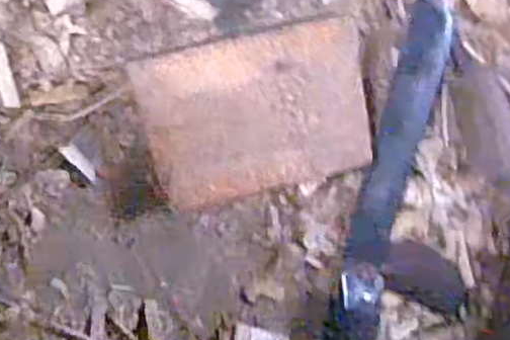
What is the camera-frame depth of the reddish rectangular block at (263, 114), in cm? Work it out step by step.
Opposite edges: (143, 139), (364, 87)
Physical span across the line of sight: about 17.0 cm
Apparent span = sqrt((364 - 143)^2 + (139 - 87)^2) = 227 px
Focal length: about 760 px
Distance = focal length * physical span / apparent span = 760 * 17.0 / 227 = 56.9 cm
